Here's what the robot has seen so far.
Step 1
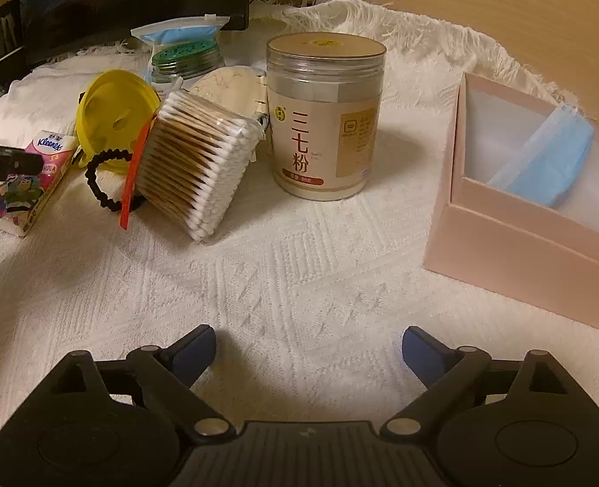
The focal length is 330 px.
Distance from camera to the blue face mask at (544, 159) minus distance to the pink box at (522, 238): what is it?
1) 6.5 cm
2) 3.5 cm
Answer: 1) 6.5 cm
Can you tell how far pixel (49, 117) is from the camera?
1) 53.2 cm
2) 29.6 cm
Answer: 2) 29.6 cm
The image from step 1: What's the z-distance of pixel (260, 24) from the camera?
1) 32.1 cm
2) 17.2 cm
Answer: 1) 32.1 cm
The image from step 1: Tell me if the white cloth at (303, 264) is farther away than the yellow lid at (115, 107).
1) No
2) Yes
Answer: 1) No
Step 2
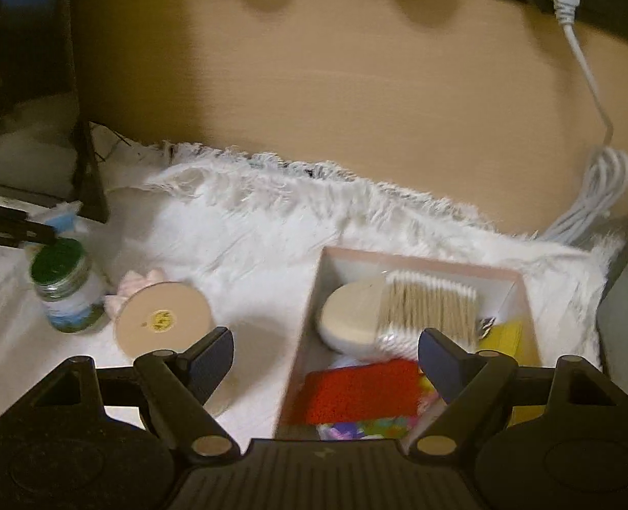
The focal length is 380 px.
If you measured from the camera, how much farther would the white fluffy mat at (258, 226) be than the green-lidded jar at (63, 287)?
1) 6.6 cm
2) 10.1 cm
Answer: 2) 10.1 cm
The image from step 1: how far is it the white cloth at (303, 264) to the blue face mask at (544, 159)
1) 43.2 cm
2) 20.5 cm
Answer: 2) 20.5 cm
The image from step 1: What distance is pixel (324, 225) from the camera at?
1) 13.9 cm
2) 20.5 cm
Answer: 2) 20.5 cm
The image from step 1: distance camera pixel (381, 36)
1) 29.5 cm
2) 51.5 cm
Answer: 1) 29.5 cm
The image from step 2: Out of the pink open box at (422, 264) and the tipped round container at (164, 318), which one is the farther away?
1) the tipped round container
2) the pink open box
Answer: 2) the pink open box
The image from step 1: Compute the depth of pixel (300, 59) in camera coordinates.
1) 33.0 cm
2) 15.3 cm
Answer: 2) 15.3 cm
